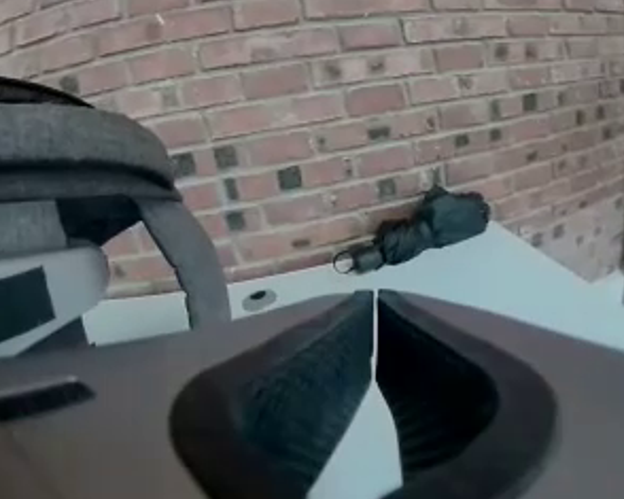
Question: the depth at the surface at (274, 75)? Give it in mm.
Answer: 484

Question: depth from camera for the surface at (395, 272)
Give it in mm.
Answer: 553

Question: How far is the surface at (504, 173) from me, looking through this camera? Give it in mm.
Answer: 608

Question: Please tell me the depth of the surface at (436, 181) as seen from the camera. Give it in mm.
Answer: 600

Question: Measure the straight-line distance from the surface at (487, 64) to the surface at (516, 179). Give it in mm.
Answer: 275

Question: Does the surface at (487, 64) lie farther from the camera than the surface at (516, 179)?
Answer: no

Question: Please report the distance between the lens and the surface at (364, 77). Give it in mm.
Answer: 495

Question: How long would a straight line from the surface at (436, 181) to the surface at (364, 77) be? Give it in mm.
Answer: 257

